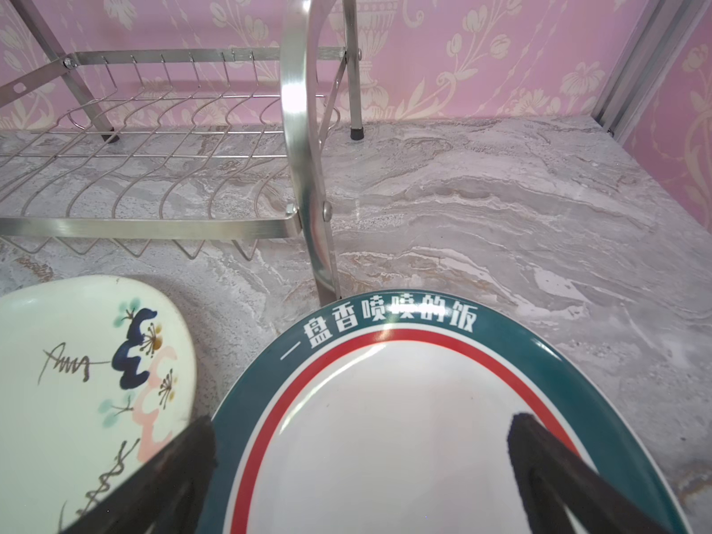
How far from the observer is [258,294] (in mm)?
222

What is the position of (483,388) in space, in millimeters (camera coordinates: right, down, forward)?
(73, 65, 172)

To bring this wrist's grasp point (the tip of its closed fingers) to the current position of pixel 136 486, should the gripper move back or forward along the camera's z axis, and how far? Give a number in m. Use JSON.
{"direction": "back", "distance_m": 0.028}

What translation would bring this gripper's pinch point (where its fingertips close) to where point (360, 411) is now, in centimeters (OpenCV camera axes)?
(0.2, 2.8, 7.5)

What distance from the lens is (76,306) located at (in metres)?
0.208

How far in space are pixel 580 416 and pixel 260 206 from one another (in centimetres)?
27.4

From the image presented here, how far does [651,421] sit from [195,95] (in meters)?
0.537

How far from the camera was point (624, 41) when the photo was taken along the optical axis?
0.338 meters

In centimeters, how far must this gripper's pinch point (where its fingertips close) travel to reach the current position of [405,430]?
8.0

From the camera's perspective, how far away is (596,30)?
33.3 centimetres

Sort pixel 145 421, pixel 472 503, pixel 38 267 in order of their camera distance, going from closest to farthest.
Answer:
pixel 472 503 → pixel 145 421 → pixel 38 267

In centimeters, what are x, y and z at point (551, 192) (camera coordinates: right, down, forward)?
(18.2, -6.5, 27.6)

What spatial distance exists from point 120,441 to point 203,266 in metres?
0.119

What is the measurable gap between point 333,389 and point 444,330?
0.242 feet

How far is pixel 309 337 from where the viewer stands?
0.588ft

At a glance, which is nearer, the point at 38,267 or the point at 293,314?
the point at 293,314

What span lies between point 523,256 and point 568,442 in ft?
0.411

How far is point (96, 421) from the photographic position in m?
0.168

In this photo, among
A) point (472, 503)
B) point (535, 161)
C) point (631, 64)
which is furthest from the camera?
point (631, 64)

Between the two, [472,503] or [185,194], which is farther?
[185,194]

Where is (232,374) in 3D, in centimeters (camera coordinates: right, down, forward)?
(-7.7, 6.2, 18.9)

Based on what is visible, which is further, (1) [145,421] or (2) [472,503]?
(1) [145,421]

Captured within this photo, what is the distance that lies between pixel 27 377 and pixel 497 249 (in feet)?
1.074

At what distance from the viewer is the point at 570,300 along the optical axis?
20.5 cm

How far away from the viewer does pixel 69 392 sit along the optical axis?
18.0 cm

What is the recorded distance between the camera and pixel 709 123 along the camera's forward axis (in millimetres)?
286

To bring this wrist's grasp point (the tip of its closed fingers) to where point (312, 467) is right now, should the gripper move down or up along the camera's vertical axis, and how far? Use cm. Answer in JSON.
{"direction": "down", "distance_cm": 4.7}
